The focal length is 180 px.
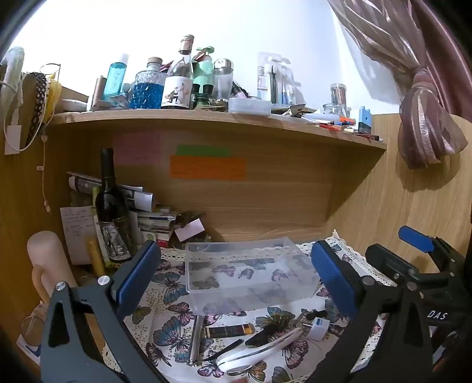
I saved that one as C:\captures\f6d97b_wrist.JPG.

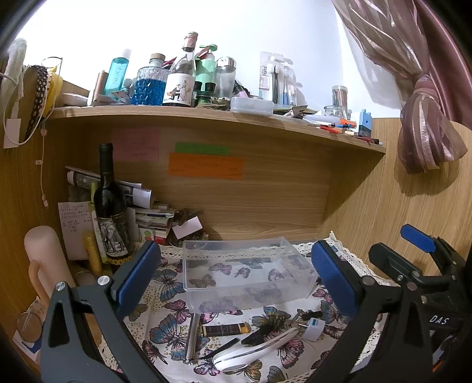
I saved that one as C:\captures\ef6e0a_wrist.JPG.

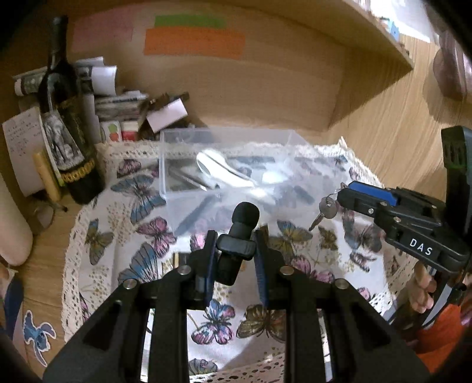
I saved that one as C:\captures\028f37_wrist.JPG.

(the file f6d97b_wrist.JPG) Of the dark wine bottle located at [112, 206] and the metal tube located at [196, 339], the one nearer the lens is the metal tube.
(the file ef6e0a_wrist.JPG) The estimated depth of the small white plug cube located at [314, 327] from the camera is 8.6 inches.
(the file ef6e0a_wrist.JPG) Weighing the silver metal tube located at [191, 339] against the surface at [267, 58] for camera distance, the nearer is the silver metal tube located at [191, 339].
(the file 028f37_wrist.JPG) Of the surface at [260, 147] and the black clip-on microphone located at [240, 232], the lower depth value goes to the black clip-on microphone located at [240, 232].
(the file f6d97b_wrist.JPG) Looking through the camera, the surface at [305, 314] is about 10.8 inches away.
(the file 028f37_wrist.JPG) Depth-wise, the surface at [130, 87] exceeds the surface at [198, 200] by 4.4 inches.
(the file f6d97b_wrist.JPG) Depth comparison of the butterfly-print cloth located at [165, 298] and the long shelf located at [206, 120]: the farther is the butterfly-print cloth.
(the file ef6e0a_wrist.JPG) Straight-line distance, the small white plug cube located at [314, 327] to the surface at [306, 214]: 16.3 inches.
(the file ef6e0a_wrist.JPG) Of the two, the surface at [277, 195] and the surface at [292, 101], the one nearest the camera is the surface at [292, 101].
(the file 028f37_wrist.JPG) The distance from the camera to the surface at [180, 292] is 2.5 inches.
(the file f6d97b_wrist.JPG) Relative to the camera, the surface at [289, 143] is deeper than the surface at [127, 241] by 8.3 inches.
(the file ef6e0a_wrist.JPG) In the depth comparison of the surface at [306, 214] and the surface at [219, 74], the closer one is the surface at [219, 74].
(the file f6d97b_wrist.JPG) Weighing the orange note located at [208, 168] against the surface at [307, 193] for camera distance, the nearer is the orange note located at [208, 168].
